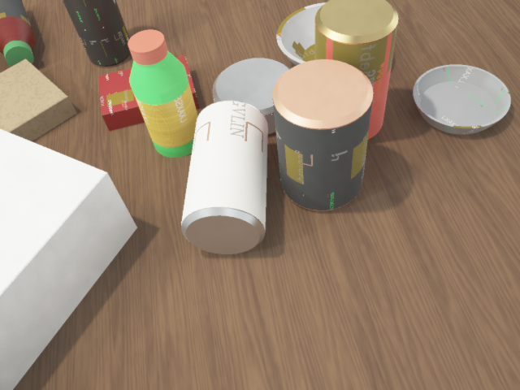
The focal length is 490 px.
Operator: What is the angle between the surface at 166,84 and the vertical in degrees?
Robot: 27
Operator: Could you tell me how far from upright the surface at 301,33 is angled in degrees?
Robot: 38
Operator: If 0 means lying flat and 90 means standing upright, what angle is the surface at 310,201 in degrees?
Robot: 90
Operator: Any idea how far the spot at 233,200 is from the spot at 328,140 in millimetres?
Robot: 82
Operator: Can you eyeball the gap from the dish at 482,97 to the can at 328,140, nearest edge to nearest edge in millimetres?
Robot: 80
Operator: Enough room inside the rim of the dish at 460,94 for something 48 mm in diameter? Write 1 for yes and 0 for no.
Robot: 1
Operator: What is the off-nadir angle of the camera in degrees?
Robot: 37
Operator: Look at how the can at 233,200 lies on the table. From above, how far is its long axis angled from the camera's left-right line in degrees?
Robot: 88
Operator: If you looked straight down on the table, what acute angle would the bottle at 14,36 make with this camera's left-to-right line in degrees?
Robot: 64
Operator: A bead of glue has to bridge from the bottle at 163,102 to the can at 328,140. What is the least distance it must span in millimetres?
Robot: 91
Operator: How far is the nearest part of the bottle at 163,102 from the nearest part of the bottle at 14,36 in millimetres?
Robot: 195
